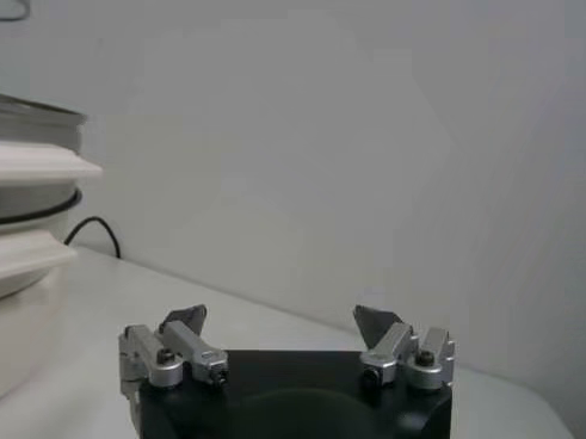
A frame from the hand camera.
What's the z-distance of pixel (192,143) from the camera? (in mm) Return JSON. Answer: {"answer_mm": 566}
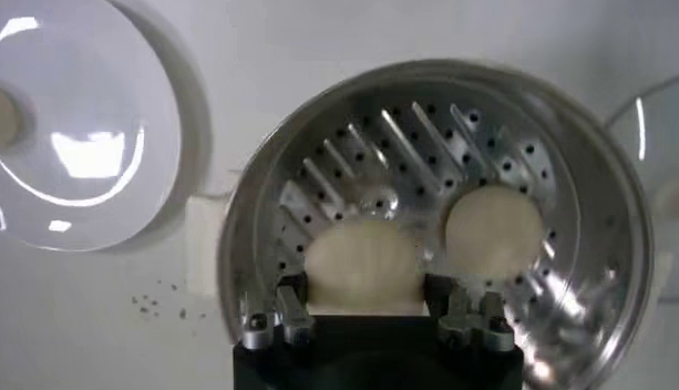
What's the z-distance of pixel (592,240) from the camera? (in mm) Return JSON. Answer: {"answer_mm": 288}
